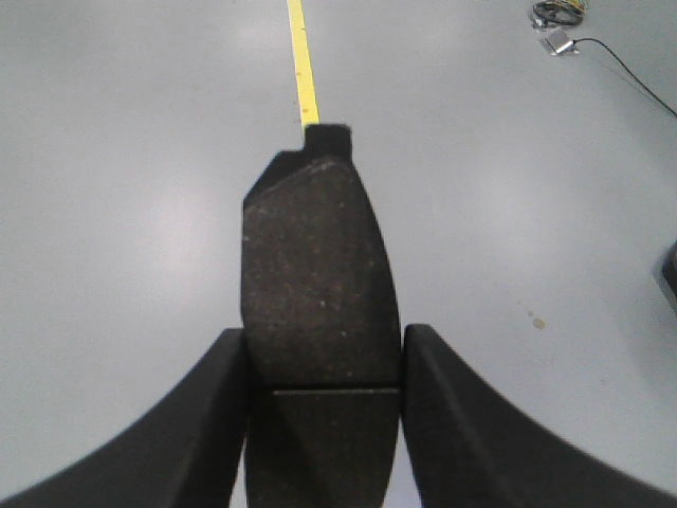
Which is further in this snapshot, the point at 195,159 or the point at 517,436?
the point at 195,159

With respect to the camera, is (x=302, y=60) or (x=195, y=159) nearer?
(x=195, y=159)

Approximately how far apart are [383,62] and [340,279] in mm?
1862

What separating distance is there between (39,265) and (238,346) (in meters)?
1.29

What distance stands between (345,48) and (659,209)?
1161 mm

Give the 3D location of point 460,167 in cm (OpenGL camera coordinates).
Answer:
(39.1, 18.3, -148.7)

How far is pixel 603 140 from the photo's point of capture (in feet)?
5.56

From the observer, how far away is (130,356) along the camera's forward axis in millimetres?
1011

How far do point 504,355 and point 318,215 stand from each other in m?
1.19

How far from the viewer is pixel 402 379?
0.12 metres

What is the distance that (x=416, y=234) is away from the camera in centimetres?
141.5

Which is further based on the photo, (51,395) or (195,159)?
(195,159)

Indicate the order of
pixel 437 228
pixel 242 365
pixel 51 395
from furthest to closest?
pixel 437 228 > pixel 51 395 > pixel 242 365

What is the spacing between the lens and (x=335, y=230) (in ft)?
0.35

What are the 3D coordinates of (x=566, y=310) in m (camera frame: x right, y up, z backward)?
(0.534, -0.173, -1.151)

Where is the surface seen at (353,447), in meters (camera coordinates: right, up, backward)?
(0.007, -0.047, -0.113)

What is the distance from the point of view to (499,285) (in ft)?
4.25

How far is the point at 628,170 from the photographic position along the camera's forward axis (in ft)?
5.32

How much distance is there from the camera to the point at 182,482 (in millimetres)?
67

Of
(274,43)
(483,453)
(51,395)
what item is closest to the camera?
(483,453)

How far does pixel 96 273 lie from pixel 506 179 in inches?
40.76

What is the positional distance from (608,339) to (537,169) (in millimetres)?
473

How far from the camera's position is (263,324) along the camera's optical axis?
0.11 metres
